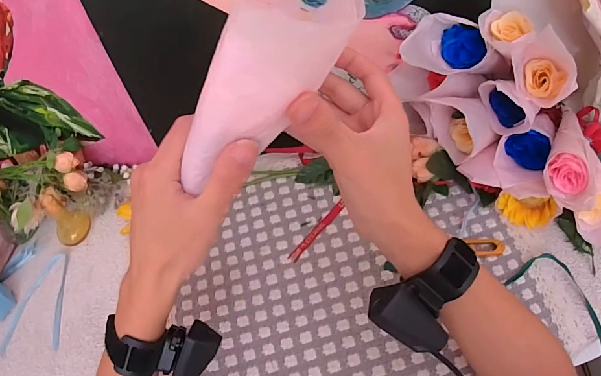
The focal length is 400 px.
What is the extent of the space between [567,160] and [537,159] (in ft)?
0.186

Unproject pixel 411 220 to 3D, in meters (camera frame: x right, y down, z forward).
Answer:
(0.079, 0.022, 0.279)

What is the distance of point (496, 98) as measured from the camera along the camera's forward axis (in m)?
0.427

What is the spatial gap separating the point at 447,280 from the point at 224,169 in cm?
17.9

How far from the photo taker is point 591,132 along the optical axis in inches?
17.69

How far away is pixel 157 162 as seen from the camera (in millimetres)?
266

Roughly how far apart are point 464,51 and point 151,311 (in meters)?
0.412

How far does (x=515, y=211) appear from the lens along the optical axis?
1.409ft

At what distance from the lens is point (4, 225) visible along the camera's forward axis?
51.2cm

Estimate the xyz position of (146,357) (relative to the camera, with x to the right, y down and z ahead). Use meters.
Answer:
(-0.121, 0.129, 0.275)

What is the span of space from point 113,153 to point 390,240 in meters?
0.448

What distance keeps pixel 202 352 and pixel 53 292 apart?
1.011ft

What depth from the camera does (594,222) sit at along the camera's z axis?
37.9cm

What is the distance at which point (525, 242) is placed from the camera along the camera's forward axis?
0.414 m

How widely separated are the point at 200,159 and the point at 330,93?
115mm

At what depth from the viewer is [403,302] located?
27.7 centimetres

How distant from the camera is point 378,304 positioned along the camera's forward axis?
0.912ft

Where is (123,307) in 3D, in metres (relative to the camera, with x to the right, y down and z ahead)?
(-0.142, 0.092, 0.286)
